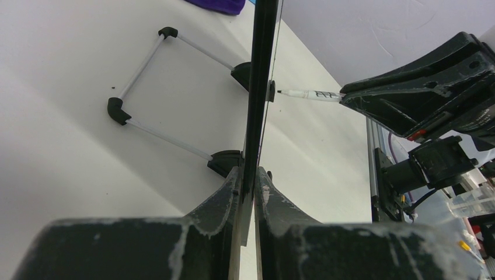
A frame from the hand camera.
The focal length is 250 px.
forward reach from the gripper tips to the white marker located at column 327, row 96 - 13.6 cm
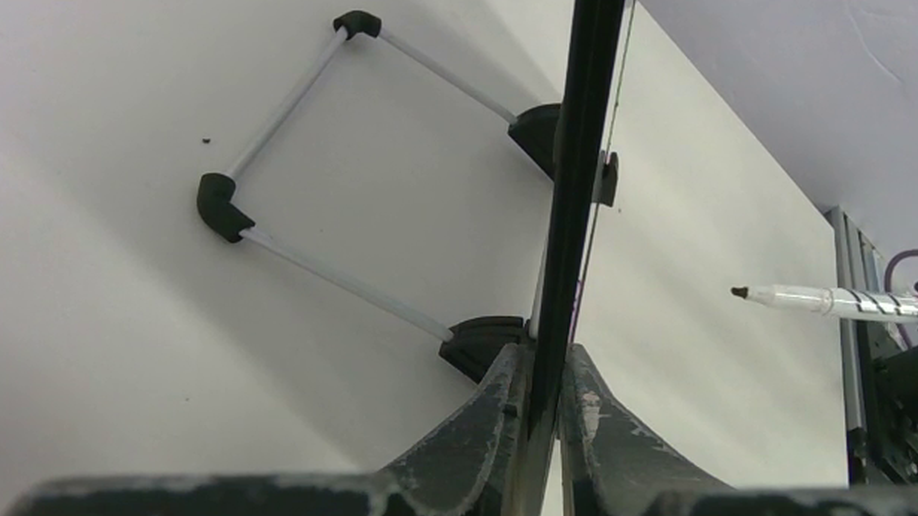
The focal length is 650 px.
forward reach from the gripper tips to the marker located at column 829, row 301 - 5.4 cm
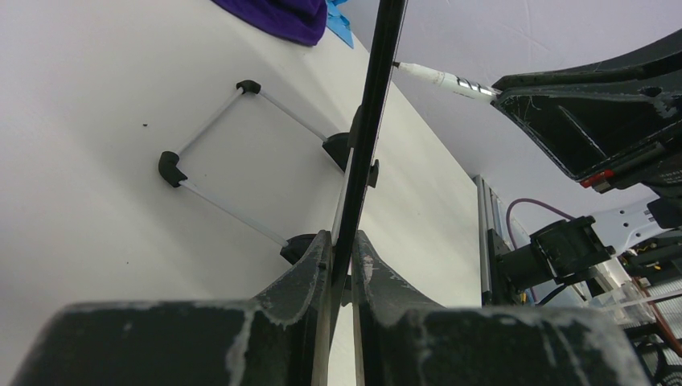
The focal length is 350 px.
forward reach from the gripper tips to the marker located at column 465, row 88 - 11.0 cm
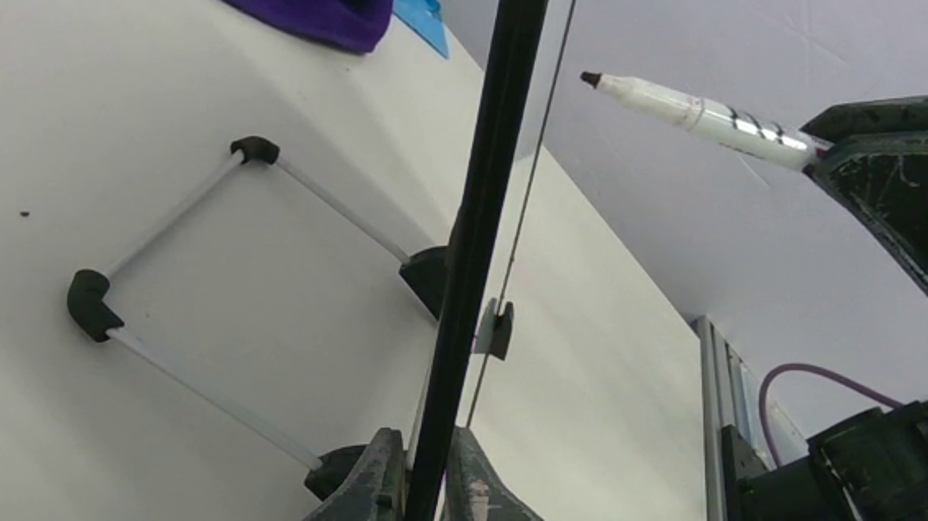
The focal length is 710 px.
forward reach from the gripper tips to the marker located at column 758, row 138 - 8.7 cm
